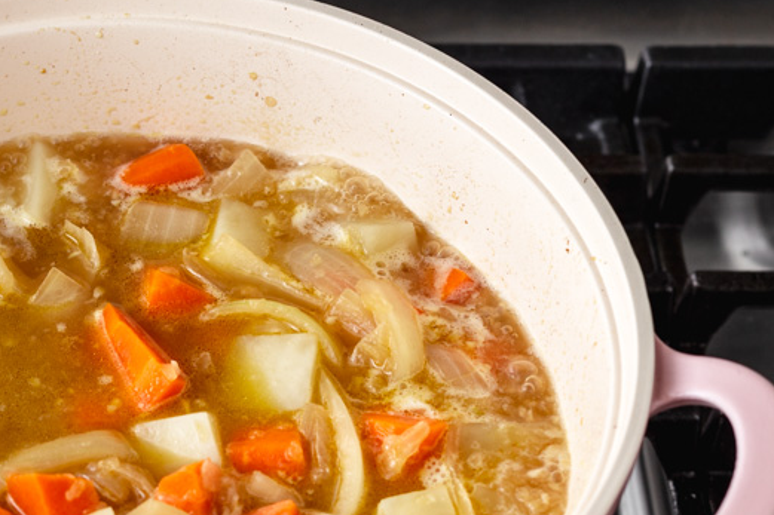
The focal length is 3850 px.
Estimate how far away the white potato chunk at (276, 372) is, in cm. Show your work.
Edges: (223, 374), (316, 374)
True size ≈ 2.7 cm
Size in the image = 316 − 223 = 93 px
Depth = focal length × true size / size in the image = 3850 × 2.7 / 93 = 111.8 cm
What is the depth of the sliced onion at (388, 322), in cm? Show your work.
Edges: (374, 278), (412, 377)
True size ≈ 3.1 cm
Size in the image = √((412 − 374)² + (377 − 278)²) = 106 px
Depth = focal length × true size / size in the image = 3850 × 3.1 / 106 = 112.6 cm
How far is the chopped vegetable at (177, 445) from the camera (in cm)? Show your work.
Edges: (139, 449), (217, 436)
True size ≈ 2.3 cm
Size in the image = √((217 − 139)² + (449 − 436)²) = 79 px
Depth = focal length × true size / size in the image = 3850 × 2.3 / 79 = 112.1 cm
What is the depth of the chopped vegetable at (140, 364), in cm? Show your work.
Edges: (104, 304), (164, 404)
True size ≈ 3.4 cm
Size in the image = √((164 − 104)² + (404 − 304)²) = 117 px
Depth = focal length × true size / size in the image = 3850 × 3.4 / 117 = 111.9 cm
